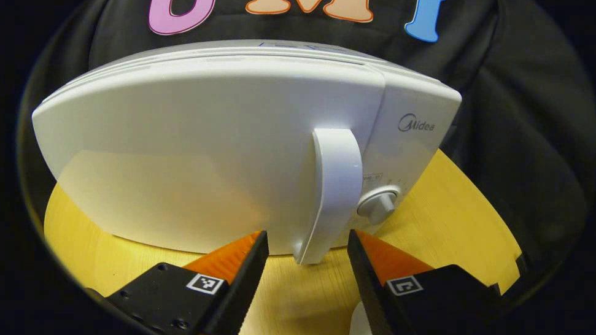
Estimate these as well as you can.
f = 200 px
the wooden table located at (456, 215) behind the round dial located at (378, 204) (depth): 13 cm
the white microwave located at (211, 148) distance from lens: 10 cm
the spot at (469, 197) depth value: 31 cm
camera depth of the spot at (310, 35): 40 cm
how much farther the spot at (445, 235) is than the spot at (377, 280): 17 cm
